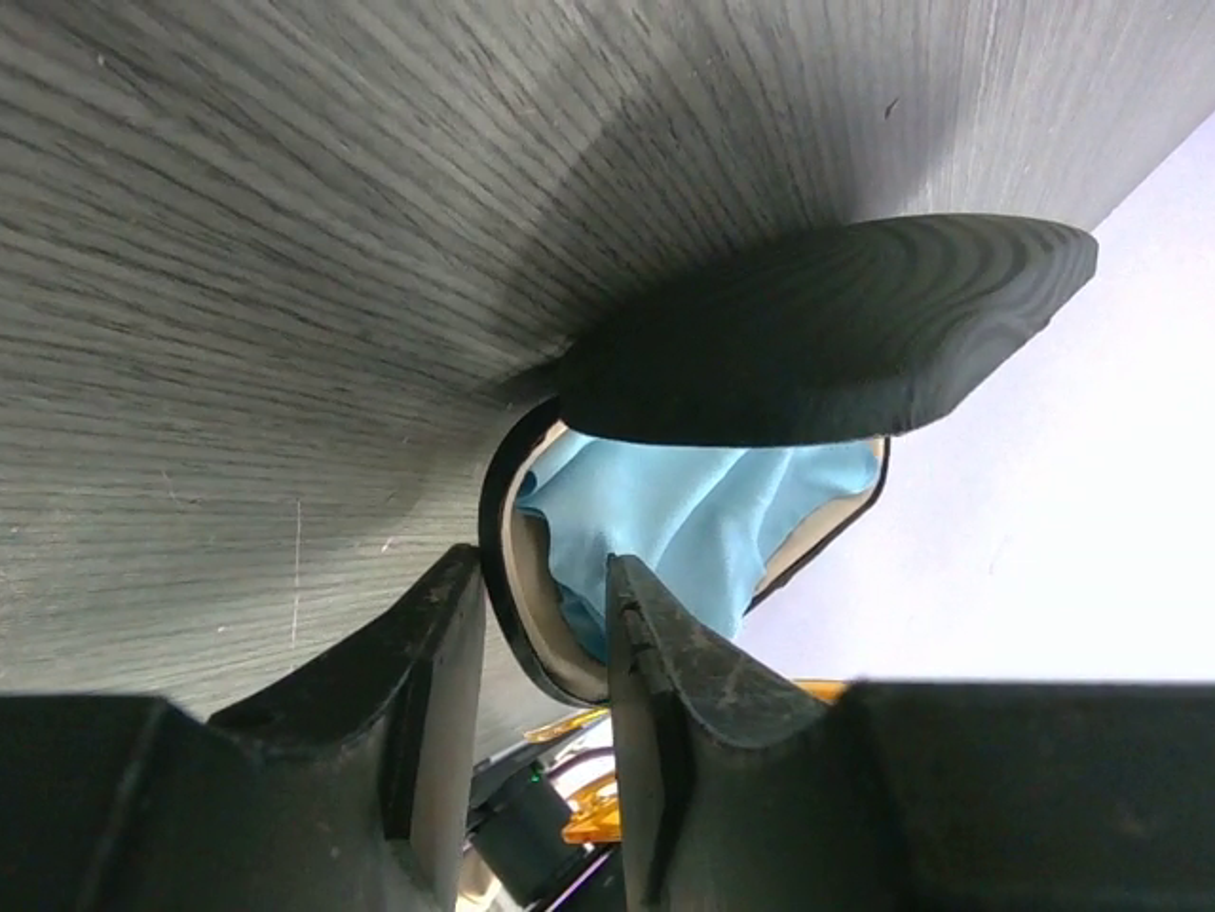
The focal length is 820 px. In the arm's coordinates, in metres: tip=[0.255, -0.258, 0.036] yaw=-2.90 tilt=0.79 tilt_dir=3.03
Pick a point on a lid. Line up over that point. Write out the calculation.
Lid: at (819, 341)
Where the gripper would land: (540, 559)
Gap right in the image ≈ 0.046 m
Gap up in the image ≈ 0.039 m
Image right, in the arm's axes = (cos(yaw), sin(yaw)) = (cos(-2.90), sin(-2.90)) = (-0.971, -0.239)
Image up, in the arm's axes = (-sin(yaw), cos(yaw)) = (0.239, -0.971)
Move = gap right · image right + gap up · image up = 0.046 · (-0.971, -0.239) + 0.039 · (0.239, -0.971) = (-0.035, -0.049) m
Goal = tip + move = (0.255, -0.258) + (-0.035, -0.049) = (0.220, -0.307) m
Length of the move = √((-0.035)² + (-0.049)²) = 0.060 m
Already lined up (within 0.02 m)? 0.060 ≥ 0.02, so no
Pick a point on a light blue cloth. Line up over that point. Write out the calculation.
Light blue cloth: at (697, 508)
Where the gripper would land: (540, 559)
Gap right in the image ≈ 0.036 m
Gap up in the image ≈ -0.019 m (measured in the arm's xy plane; from this camera angle, the point appears above the landing spot)
Image right, in the arm's axes = (cos(yaw), sin(yaw)) = (cos(-2.90), sin(-2.90)) = (-0.971, -0.239)
Image up, in the arm's axes = (-sin(yaw), cos(yaw)) = (0.239, -0.971)
Move = gap right · image right + gap up · image up = 0.036 · (-0.971, -0.239) + (-0.019) · (0.239, -0.971) = (-0.039, 0.010) m
Goal = tip + move = (0.255, -0.258) + (-0.039, 0.010) = (0.216, -0.248) m
Length of the move = √((-0.039)² + 0.010²) = 0.040 m
Already lined up (within 0.02 m)? 0.040 ≥ 0.02, so no
